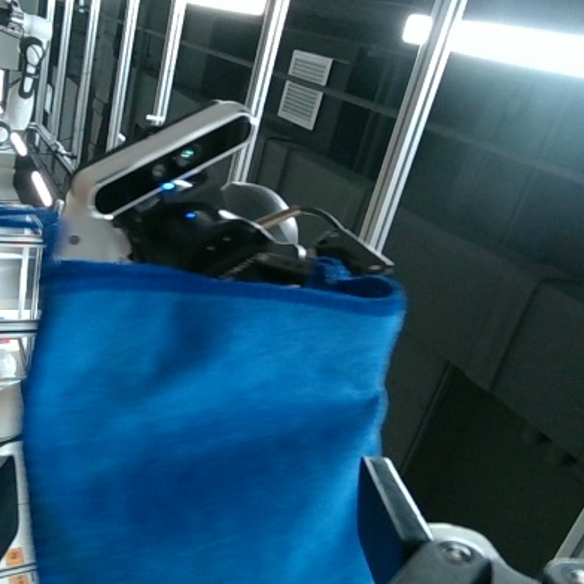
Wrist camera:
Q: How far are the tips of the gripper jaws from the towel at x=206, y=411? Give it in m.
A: 0.033 m
